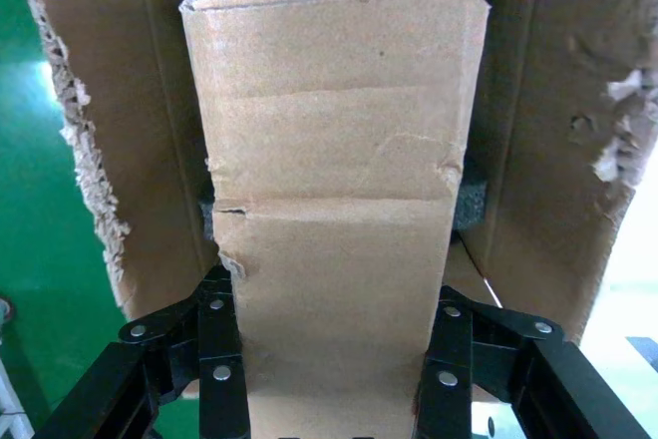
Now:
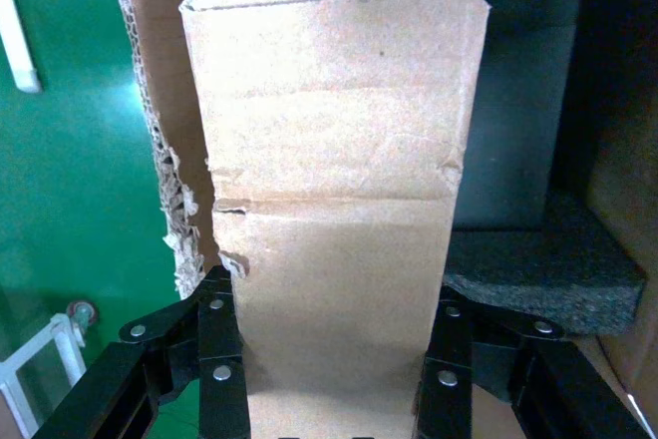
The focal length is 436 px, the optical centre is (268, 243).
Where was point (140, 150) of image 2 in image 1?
[50, 135]
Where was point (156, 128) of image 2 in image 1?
[46, 24]
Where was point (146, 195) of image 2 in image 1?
[57, 178]
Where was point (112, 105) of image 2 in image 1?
[12, 84]
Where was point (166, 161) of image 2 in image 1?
[59, 57]
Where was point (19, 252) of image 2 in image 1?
out of view
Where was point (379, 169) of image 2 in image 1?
moved
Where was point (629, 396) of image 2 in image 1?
[481, 283]
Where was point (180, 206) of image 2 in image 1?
[76, 104]
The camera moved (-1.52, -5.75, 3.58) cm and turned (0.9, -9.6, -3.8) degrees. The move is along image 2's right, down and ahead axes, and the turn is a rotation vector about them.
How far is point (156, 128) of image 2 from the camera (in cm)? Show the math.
In image 1: (46, 24)
Lens distortion: small
With the camera's turn undone = (46, 24) rotated by (-0.9, 9.6, 3.8) degrees = (146, 35)
Shift in y = 35 − 128 = -93 px
Pixels from centre = 35 − 243 = -208 px
Depth = (focal length × move down − pixels from centre × move ahead) ÷ shift = (436 × (-5.75) − (-208) × 3.58) ÷ (-93) = (-2507 − (-744.64)) ÷ (-93) = -1762.36 ÷ (-93) = 19.0 cm
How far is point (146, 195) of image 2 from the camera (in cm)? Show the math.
In image 1: (57, 178)
Lens distortion: small
With the camera's turn undone = (57, 178) rotated by (-0.9, 9.6, 3.8) degrees = (146, 178)
Shift in y = 178 − 195 = -17 px
Pixels from centre = 178 − 243 = -65 px
Depth = (focal length × move down − pixels from centre × move ahead) ÷ shift = (436 × (-5.75) − (-65) × 3.58) ÷ (-17) = (-2507 − (-232.7)) ÷ (-17) = -2274.3 ÷ (-17) = 133.8 cm
